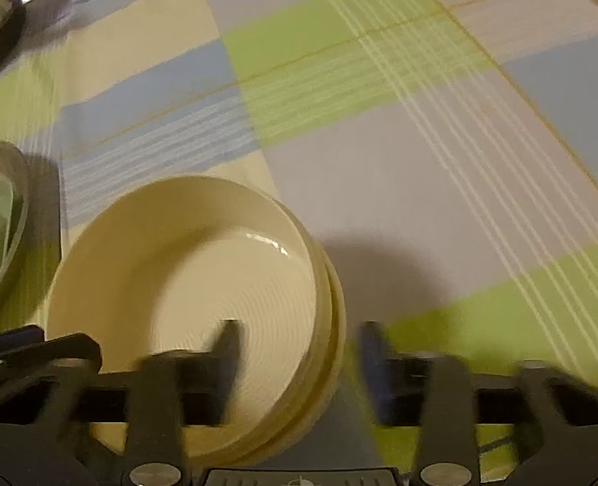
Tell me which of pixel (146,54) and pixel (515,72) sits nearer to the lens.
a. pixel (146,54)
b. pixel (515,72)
b
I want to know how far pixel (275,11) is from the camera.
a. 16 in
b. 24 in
a
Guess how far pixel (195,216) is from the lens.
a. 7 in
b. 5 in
a
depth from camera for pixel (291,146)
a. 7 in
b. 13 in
b
